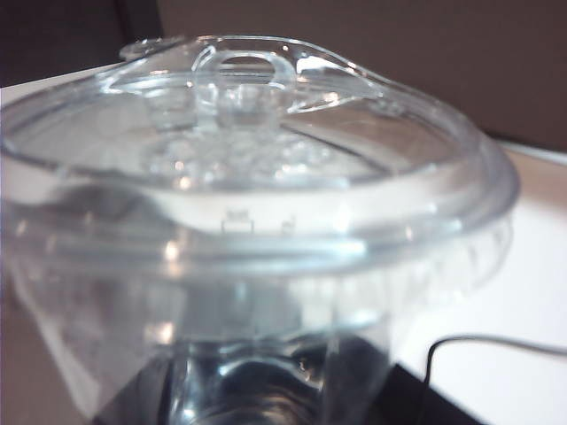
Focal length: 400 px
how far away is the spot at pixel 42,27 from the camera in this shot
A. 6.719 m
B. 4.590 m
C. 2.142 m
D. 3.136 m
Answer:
C. 2.142 m
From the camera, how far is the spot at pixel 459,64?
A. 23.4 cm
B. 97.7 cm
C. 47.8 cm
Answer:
C. 47.8 cm
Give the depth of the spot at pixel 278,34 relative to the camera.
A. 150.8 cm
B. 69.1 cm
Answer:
B. 69.1 cm
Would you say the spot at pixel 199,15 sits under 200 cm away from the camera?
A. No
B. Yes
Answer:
B. Yes
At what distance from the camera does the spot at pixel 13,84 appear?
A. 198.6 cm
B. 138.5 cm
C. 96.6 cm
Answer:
C. 96.6 cm
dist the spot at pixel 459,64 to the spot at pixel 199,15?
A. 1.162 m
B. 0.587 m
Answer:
B. 0.587 m
